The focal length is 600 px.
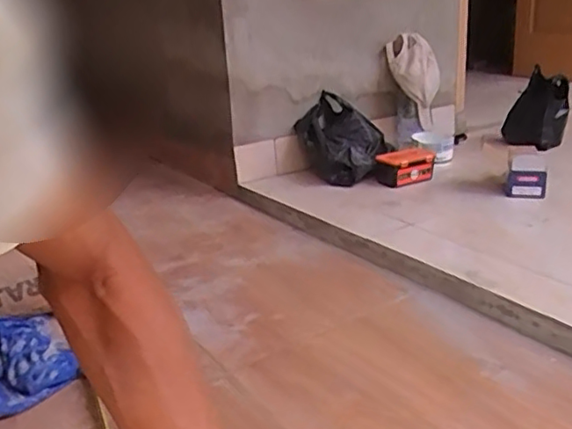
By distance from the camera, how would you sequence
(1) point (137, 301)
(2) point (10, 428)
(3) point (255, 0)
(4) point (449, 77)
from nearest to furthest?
(1) point (137, 301)
(2) point (10, 428)
(3) point (255, 0)
(4) point (449, 77)

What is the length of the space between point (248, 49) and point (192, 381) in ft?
3.87

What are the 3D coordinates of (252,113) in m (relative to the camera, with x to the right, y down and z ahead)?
(-0.084, -0.255, 1.530)

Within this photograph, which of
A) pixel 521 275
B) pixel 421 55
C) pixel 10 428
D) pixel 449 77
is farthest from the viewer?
pixel 449 77

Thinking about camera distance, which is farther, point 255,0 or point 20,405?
point 255,0

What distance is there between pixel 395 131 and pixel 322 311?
911 mm

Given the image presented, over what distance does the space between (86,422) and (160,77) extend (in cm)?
114.8

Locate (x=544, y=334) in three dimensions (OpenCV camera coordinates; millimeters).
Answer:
(376, 174, 853)

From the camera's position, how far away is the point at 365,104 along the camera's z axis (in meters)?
1.67

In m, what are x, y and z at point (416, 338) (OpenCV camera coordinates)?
(0.194, 0.185, 0.885)

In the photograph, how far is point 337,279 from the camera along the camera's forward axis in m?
1.11

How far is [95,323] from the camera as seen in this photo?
41.1cm

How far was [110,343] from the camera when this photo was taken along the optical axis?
0.41 m

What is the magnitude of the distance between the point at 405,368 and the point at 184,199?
3.046 feet

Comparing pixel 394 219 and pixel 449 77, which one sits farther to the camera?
pixel 449 77

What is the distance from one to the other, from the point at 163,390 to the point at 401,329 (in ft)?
1.89

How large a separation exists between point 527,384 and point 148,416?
0.56m

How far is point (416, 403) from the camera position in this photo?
746 millimetres

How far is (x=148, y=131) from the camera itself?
1836mm

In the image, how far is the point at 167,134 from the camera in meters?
1.78

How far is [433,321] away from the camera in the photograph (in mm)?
945

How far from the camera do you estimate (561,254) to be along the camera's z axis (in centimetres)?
98.9

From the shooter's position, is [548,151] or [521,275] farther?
[548,151]
